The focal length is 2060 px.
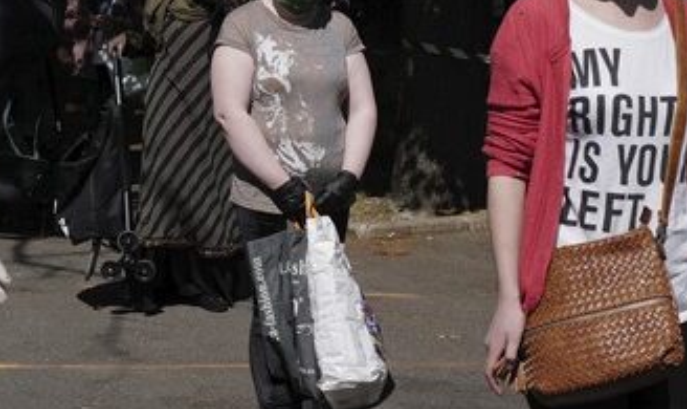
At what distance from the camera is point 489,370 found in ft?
13.9

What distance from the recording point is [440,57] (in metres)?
13.0

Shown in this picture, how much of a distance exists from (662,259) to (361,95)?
283cm

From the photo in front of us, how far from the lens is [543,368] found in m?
4.17

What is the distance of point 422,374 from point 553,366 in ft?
14.0

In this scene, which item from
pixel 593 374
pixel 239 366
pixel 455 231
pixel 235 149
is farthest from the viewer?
pixel 455 231

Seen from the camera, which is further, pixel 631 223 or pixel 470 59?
pixel 470 59

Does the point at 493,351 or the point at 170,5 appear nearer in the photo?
the point at 493,351

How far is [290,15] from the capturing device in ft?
22.6

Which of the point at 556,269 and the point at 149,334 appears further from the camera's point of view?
the point at 149,334

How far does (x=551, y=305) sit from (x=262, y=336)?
2579 mm

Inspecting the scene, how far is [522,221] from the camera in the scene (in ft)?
14.0

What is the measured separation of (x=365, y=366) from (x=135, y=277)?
11.6ft

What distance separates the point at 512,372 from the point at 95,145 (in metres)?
6.03

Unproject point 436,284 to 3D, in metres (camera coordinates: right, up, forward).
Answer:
(0.48, -0.41, 10.69)

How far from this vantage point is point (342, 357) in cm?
612

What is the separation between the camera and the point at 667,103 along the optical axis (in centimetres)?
425

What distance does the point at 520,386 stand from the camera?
421cm

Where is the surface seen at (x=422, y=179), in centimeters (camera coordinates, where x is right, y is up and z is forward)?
(49, 16, 1297)

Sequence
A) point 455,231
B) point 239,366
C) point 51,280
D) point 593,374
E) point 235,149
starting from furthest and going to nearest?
point 455,231, point 51,280, point 239,366, point 235,149, point 593,374

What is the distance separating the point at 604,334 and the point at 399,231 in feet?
26.7

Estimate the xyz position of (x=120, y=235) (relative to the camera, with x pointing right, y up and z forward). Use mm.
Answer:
(-1046, -148, 9656)

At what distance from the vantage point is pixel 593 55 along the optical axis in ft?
13.9
